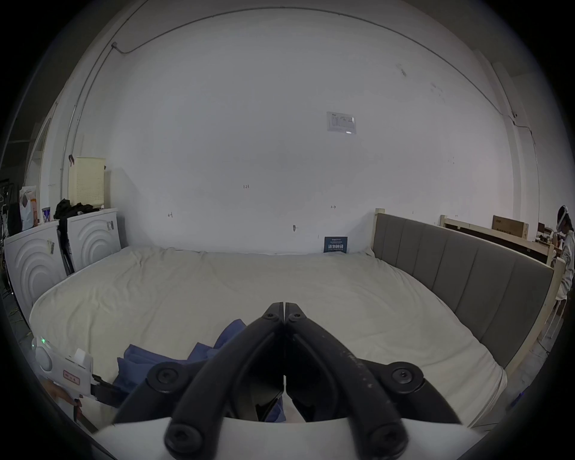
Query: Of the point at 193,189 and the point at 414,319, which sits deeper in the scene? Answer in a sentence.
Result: From the camera's viewpoint, the farther of the point at 193,189 and the point at 414,319 is the point at 193,189.
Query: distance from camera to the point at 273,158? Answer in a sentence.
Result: As far as I can tell, the point at 273,158 is 43.3 inches from the camera.
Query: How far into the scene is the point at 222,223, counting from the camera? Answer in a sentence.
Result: The depth of the point at 222,223 is 46.0 inches.
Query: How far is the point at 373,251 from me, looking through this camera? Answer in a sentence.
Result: The point at 373,251 is at a depth of 43.4 inches.
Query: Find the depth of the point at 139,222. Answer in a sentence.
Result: Relative to the camera, the point at 139,222 sits at a depth of 45.0 inches.
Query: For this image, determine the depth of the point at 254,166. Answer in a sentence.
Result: From the lens, the point at 254,166 is about 43.5 inches away.
